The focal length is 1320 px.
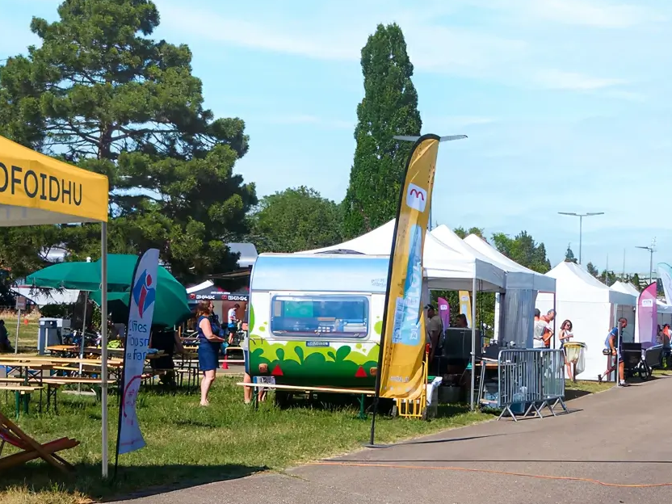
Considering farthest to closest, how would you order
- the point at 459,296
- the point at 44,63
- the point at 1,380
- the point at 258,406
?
1. the point at 44,63
2. the point at 459,296
3. the point at 258,406
4. the point at 1,380

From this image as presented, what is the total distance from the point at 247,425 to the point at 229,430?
0.70m

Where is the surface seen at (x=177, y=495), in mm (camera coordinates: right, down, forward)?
(-1030, 1587, 8686)

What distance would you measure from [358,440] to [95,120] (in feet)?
105

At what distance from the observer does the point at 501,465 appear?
10669 millimetres

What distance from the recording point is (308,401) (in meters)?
17.7

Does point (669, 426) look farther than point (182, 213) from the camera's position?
No

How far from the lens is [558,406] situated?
17.9 metres

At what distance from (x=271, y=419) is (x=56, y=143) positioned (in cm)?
3013

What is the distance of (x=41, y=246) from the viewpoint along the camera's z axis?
3871 centimetres

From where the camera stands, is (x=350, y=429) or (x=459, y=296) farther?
(x=459, y=296)

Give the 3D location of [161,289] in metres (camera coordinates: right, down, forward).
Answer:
(-2.84, 0.62, 21.84)

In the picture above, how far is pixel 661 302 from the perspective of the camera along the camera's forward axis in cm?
3866

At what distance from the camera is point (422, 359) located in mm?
15306

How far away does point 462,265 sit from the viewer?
17.4 metres

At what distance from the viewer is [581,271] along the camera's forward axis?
30.0 metres

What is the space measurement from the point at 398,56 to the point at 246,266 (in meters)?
12.7

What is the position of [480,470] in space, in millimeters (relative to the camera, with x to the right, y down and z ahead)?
(1129, 1709, 10296)

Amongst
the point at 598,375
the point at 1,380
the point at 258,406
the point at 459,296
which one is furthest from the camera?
the point at 459,296

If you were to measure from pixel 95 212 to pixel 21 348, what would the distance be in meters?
24.9

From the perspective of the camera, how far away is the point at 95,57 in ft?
142

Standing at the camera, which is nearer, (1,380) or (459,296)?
(1,380)

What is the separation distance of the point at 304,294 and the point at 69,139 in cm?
2830
